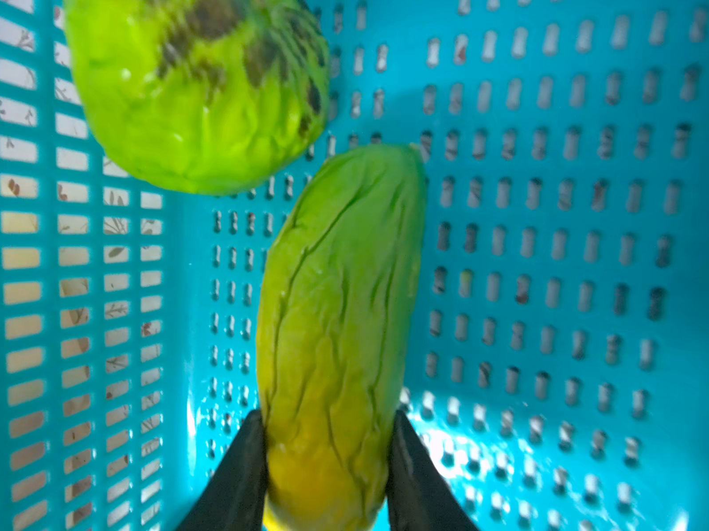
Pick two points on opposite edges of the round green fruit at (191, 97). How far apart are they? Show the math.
True size ~ 6.5 cm
Opposite edges: (80, 97), (329, 97)
Size in pixels = 329 - 80 = 249 px
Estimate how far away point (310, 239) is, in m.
0.08
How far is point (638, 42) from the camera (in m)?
0.09
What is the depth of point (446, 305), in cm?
11.0
